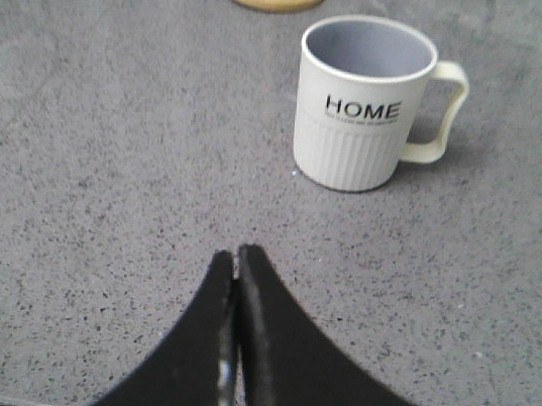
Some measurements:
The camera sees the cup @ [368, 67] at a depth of 35.8 centimeters.
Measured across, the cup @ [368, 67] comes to 10.5 centimeters.
